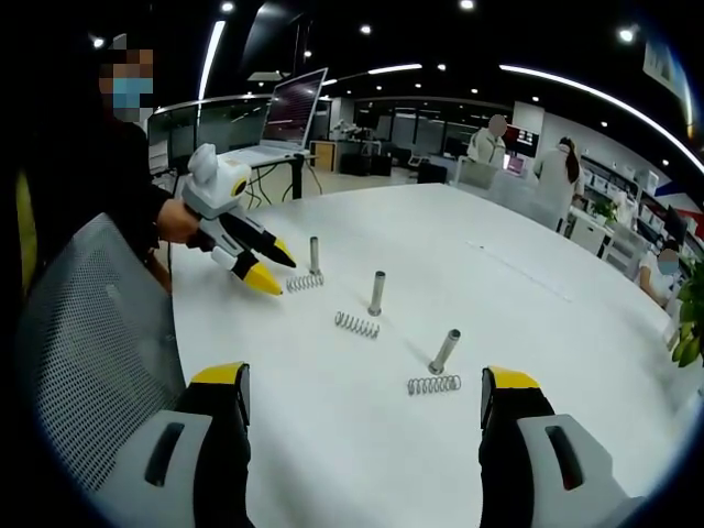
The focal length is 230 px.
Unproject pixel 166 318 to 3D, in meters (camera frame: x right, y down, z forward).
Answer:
(-0.278, 0.072, 0.237)

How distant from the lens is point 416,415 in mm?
178

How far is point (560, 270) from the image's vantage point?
456mm

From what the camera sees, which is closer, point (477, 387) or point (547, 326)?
point (477, 387)

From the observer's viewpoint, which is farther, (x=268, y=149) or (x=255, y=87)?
(x=255, y=87)

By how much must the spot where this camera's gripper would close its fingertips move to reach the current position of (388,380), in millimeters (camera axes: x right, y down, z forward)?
(23, 50, 85)

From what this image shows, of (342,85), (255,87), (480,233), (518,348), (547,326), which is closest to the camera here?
(518,348)

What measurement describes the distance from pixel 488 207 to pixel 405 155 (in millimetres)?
5104

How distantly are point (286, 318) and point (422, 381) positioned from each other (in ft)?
0.567

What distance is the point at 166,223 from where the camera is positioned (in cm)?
21.6

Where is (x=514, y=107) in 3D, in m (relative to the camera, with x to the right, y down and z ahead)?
(3.697, -3.895, 3.700)

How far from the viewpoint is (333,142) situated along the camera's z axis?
4.478 meters

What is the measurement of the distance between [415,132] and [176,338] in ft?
20.193

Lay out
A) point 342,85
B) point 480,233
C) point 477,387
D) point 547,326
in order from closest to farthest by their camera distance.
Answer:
point 477,387 → point 547,326 → point 480,233 → point 342,85

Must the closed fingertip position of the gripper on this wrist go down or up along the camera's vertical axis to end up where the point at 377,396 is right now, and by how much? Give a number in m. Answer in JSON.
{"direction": "down", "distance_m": 0.059}

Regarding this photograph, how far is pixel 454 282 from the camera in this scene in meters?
0.368

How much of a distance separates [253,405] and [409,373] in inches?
6.19

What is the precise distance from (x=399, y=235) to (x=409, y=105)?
597.1 cm

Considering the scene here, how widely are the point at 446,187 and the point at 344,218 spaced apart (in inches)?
29.93

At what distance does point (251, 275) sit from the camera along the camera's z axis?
25.4 centimetres

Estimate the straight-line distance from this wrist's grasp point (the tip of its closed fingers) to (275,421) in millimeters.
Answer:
113

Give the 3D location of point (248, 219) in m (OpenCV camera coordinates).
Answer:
(-0.161, -0.068, 0.297)

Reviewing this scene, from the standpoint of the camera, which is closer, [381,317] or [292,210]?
[381,317]

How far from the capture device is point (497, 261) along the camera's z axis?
1.481 ft

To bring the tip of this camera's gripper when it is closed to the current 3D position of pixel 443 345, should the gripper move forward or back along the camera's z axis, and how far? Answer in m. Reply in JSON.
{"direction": "forward", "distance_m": 0.076}

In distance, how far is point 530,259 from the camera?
0.485 meters

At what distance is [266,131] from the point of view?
67.6 cm
